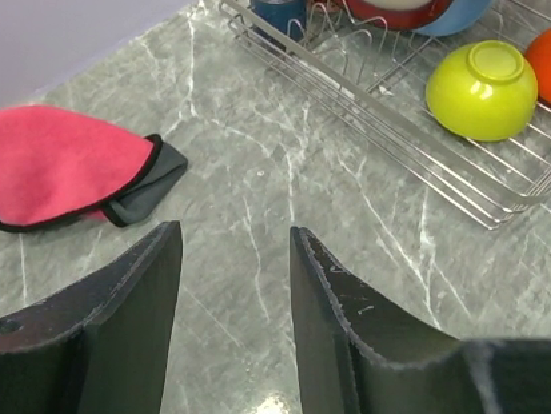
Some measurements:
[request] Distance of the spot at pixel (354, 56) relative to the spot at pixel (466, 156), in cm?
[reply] approximately 18.3 cm
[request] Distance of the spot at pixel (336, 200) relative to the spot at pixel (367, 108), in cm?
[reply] approximately 12.8 cm
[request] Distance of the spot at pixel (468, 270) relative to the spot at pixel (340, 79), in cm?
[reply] approximately 23.5 cm
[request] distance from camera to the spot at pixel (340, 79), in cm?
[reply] approximately 56.4 cm
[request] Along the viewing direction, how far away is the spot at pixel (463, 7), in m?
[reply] approximately 0.551 m
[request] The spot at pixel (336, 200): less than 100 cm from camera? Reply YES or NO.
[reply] YES
